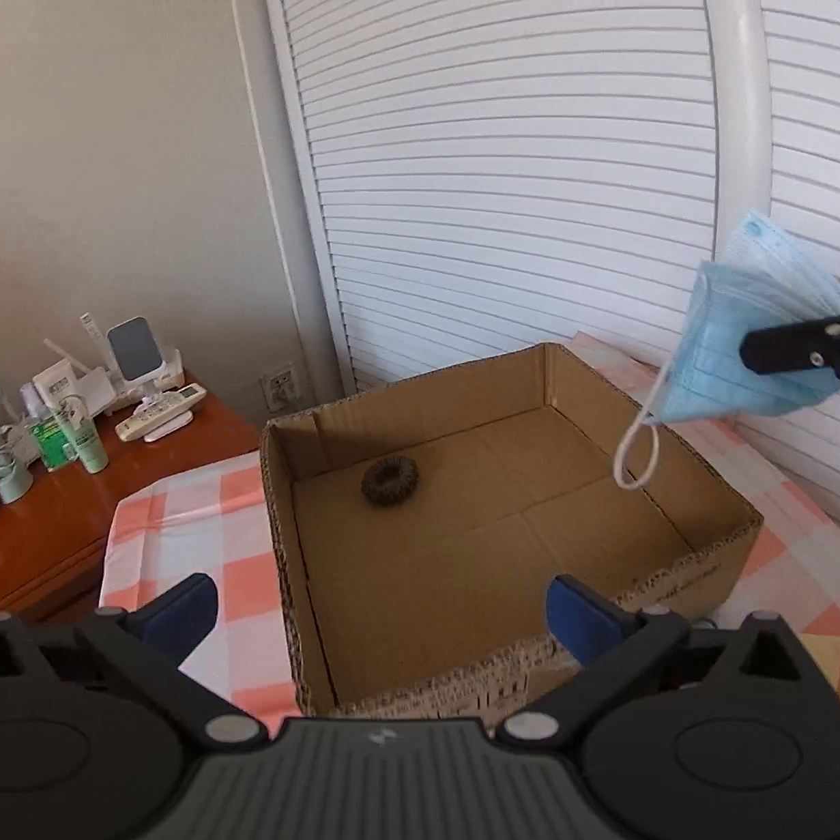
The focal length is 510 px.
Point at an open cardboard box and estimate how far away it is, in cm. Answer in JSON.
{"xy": [722, 545], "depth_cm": 21.2}
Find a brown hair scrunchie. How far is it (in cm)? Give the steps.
Location: (390, 481)
Opposite edges: (361, 491), (418, 472)
Span in the image = sqrt((418 - 361)^2 + (491 - 472)^2) = 60 px
Physical span: about 4.6 cm
Depth = focal length * physical span / span in the image = 510 * 4.6 / 60 = 39.1 cm
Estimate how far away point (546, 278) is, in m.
0.586
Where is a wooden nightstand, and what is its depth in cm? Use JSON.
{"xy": [46, 531], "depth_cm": 52.7}
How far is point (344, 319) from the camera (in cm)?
101.6
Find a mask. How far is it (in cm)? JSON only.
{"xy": [736, 341], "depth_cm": 16.8}
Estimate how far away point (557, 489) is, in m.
0.360
